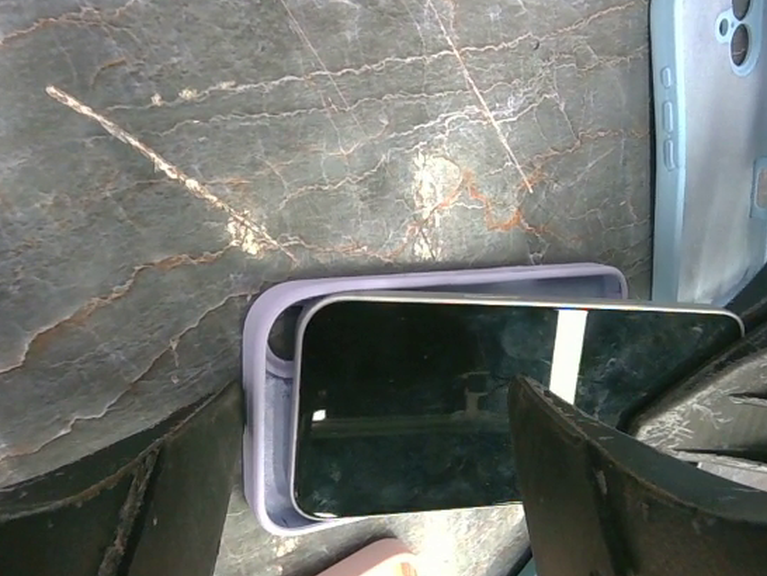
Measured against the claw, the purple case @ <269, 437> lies left.
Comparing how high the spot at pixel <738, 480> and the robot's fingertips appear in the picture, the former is lower.
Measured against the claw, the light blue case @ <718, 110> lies right.
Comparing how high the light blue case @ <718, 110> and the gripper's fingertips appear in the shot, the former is higher.
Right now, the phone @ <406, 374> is 1.1cm from the gripper tips.
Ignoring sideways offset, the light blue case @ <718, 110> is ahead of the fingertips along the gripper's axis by 13.5cm.
